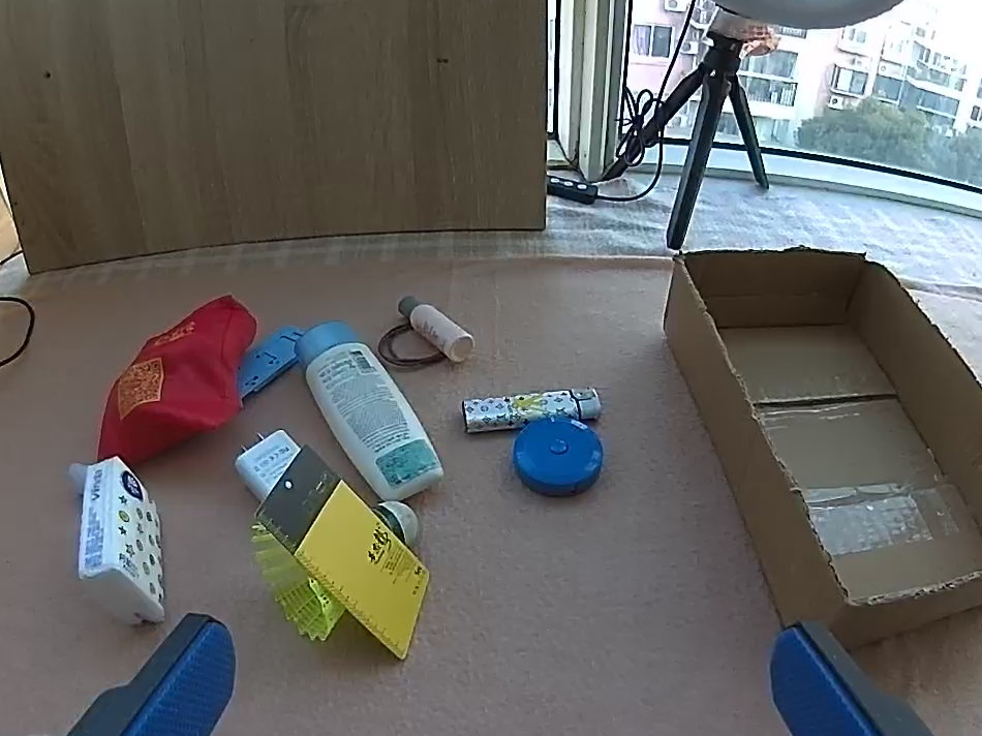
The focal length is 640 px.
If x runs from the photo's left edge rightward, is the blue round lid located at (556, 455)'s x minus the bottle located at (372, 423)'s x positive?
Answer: yes
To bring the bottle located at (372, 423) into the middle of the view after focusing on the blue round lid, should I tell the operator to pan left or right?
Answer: left
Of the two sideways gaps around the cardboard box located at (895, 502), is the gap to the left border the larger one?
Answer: yes
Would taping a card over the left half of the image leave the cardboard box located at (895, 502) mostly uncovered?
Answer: yes
